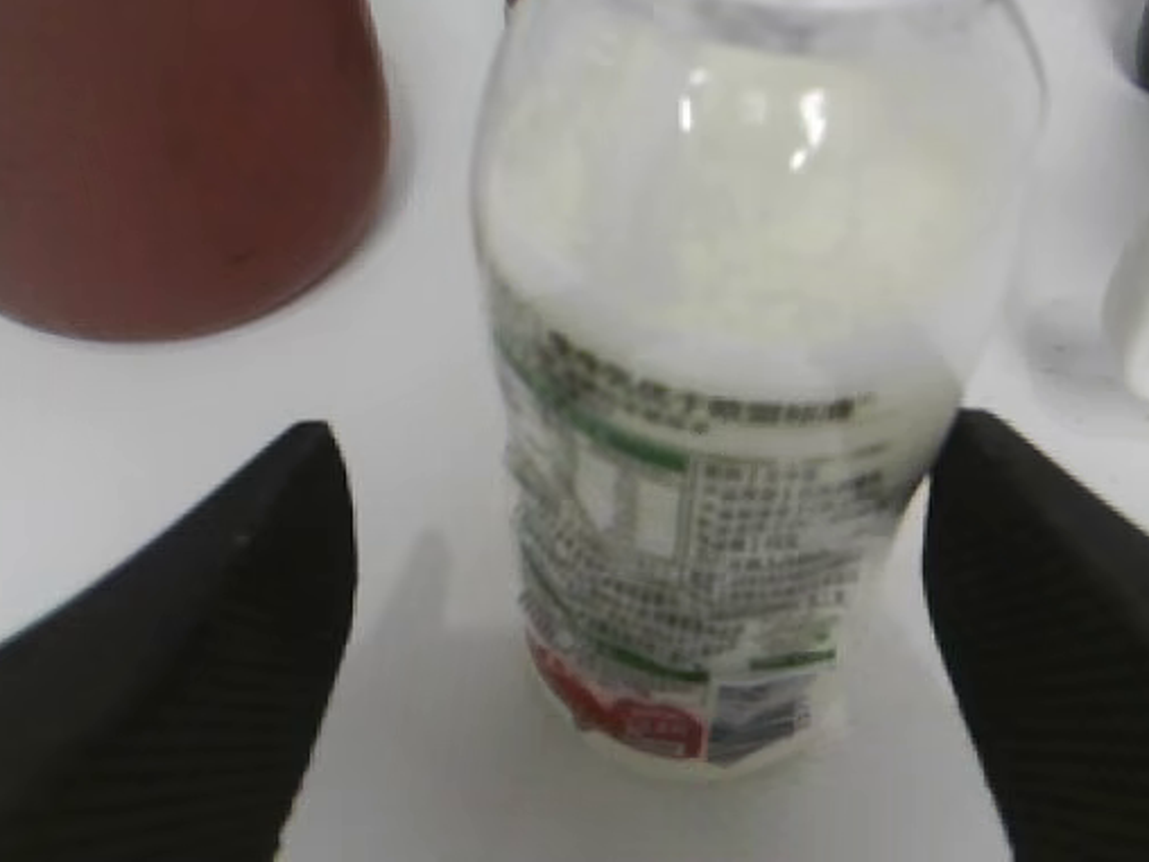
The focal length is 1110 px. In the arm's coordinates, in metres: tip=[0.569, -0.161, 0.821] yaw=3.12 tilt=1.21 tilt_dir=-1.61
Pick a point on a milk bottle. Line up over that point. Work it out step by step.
Milk bottle: pixel (745, 345)
Where the gripper would land: (647, 511)
Error right in the picture: about 0.005 m
Error up in the picture: about -0.008 m, after correcting for the viewing angle (in raw pixels, the point is above the landing spot)
Picture right, in the arm's axes = (cos(yaw), sin(yaw)) = (cos(3.12), sin(3.12)) = (-1.000, 0.022)
Picture up, in the arm's axes = (-sin(yaw), cos(yaw)) = (-0.022, -1.000)
Move = error right * picture right + error up * picture up = 0.005 * (-1.000, 0.022) + (-0.008) * (-0.022, -1.000) = (-0.005, 0.008) m
Goal = tip + move = (0.569, -0.161) + (-0.005, 0.008) = (0.564, -0.153) m
Distance to move = sqrt((-0.005)^2 + 0.008^2) = 0.009 m
Lined up before the move (within 0.02 m)? 0.009 < 0.02, so yes
